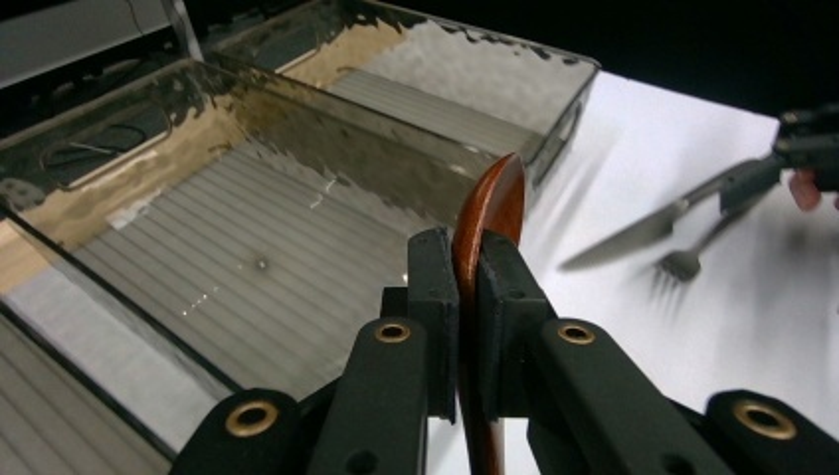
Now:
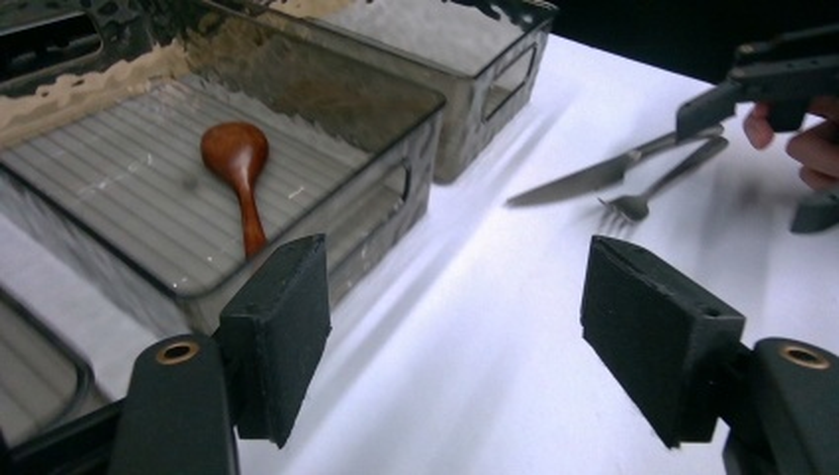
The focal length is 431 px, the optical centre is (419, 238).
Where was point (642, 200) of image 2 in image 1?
[693, 256]
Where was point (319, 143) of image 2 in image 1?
[376, 213]
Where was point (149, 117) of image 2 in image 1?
[213, 192]
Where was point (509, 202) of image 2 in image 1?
[562, 267]
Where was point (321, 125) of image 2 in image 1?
[378, 196]
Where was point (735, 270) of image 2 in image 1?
[793, 328]
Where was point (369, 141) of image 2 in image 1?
[424, 211]
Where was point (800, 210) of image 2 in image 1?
out of view
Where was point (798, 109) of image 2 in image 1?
out of view
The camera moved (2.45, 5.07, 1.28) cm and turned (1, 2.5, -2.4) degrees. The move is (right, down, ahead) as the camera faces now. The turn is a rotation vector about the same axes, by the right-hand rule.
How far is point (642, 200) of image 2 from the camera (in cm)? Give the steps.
Same point in image 1: (693, 256)
Lens distortion: small
Corrected for the turn = (693, 256) rotated by (-1, -2.5, 2.4) degrees = (666, 274)
Shift in y = 274 − 200 = 74 px
Pixels from centre = 274 − 238 = 36 px
Depth = (focal length × move down − pixels from centre × move ahead) / shift = (431 × 5.07 − 36 × 1.28) / 74 = (2185.17 − 46.08) / 74 = 2139.09 / 74 = 28.9 cm
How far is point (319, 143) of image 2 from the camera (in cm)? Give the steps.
Same point in image 1: (376, 213)
Lens distortion: small
Corrected for the turn = (376, 213) rotated by (-1, -2.5, 2.4) degrees = (358, 218)
Shift in y = 218 − 143 = 75 px
Pixels from centre = 218 − 238 = -20 px
Depth = (focal length × move down − pixels from centre × move ahead) / shift = (431 × 5.07 − (-20) × 1.28) / 75 = (2185.17 − (-25.6)) / 75 = 2210.77 / 75 = 29.5 cm
